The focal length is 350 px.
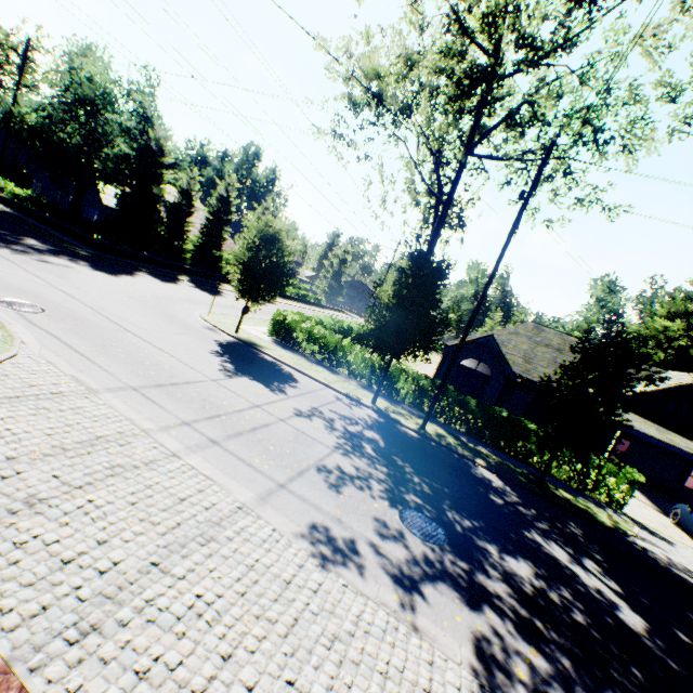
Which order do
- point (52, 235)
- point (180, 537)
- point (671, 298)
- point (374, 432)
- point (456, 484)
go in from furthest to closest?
point (671, 298) > point (52, 235) > point (374, 432) > point (456, 484) > point (180, 537)

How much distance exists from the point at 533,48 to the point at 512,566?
17.1m

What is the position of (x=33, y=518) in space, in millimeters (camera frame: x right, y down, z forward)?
(-3944, 2159, 4359)

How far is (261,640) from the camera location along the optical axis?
13.1 ft

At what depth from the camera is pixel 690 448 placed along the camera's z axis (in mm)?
18609

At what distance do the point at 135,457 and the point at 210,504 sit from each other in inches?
65.0

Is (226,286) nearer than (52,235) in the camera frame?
No

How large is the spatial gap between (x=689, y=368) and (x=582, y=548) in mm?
54374

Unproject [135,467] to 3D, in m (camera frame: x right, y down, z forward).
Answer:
(-3.57, 2.05, 5.88)

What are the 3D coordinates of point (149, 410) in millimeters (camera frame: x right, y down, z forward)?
(-4420, 1449, 7793)

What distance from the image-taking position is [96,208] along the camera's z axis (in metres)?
38.9

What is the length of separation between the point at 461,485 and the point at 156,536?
876 cm

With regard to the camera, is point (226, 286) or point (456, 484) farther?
point (226, 286)

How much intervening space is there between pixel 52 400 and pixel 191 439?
2674mm

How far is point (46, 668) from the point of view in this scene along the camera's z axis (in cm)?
311

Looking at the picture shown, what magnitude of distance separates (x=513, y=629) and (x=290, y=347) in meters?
16.1

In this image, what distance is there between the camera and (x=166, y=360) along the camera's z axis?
11.1 meters

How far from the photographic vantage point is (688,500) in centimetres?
2159

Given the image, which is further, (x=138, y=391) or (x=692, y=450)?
(x=692, y=450)

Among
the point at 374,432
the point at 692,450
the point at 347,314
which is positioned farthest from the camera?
the point at 347,314

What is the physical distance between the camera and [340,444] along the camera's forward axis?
10125 mm

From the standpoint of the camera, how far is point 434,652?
188 inches

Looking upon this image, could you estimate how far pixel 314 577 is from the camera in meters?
5.17
